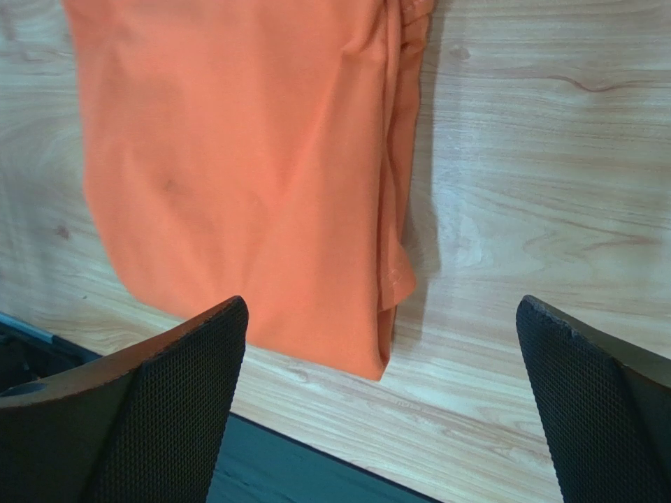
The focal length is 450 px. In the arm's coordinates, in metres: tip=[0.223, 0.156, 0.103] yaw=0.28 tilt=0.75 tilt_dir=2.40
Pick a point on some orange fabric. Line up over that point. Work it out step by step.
Orange fabric: pixel (250, 100)
Where the gripper would land: (465, 241)
Gap right in the picture ≈ -0.108 m
Gap up in the picture ≈ 0.071 m
Picture right, in the arm's axes = (cos(yaw), sin(yaw)) = (cos(0.28), sin(0.28)) = (0.961, 0.276)
Picture up, in the arm's axes = (-sin(yaw), cos(yaw)) = (-0.276, 0.961)
Move = gap right × picture right + gap up × picture up = -0.108 × (0.961, 0.276) + 0.071 × (-0.276, 0.961) = (-0.123, 0.038) m
New position = tip + move = (0.223, 0.156) + (-0.123, 0.038) = (0.100, 0.194) m
Length of the move = √((-0.123)² + 0.038²) = 0.129 m
Lined up before moving (within 0.02 m)? 0.129 ≥ 0.02, so no
